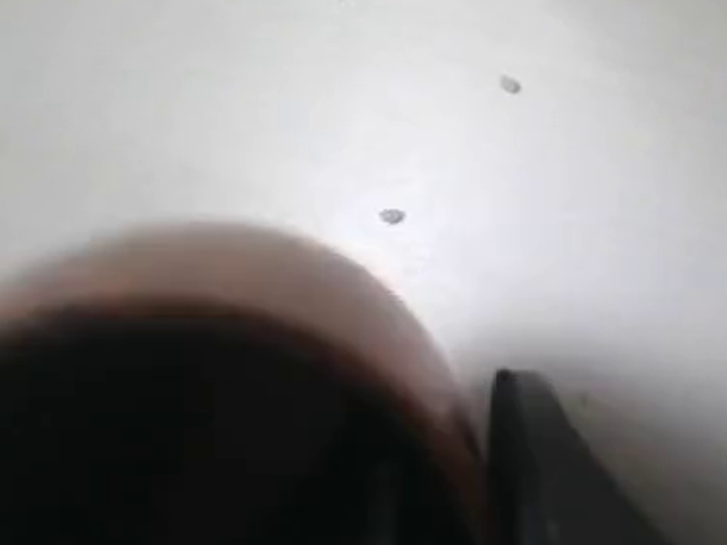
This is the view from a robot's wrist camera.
[request] Camera-to-spot at (593, 278) range? A rough figure will do.
[reply] The camera is 17 cm from the spot at (593, 278).
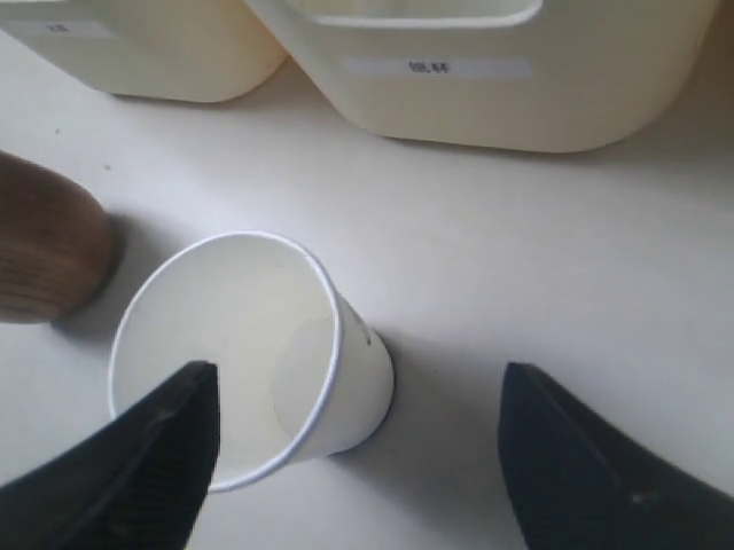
[request] Camera-to-spot at (594, 397) range? A rough figure will do.
[reply] The camera is 20 cm from the spot at (594, 397).
